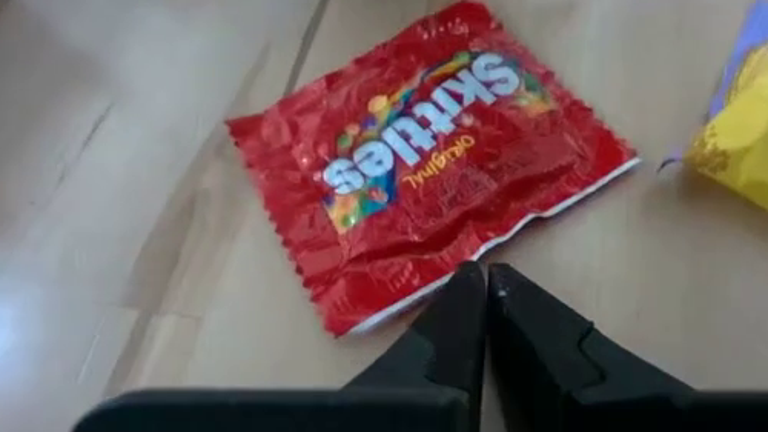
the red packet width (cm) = 8.3
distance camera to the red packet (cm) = 12.4
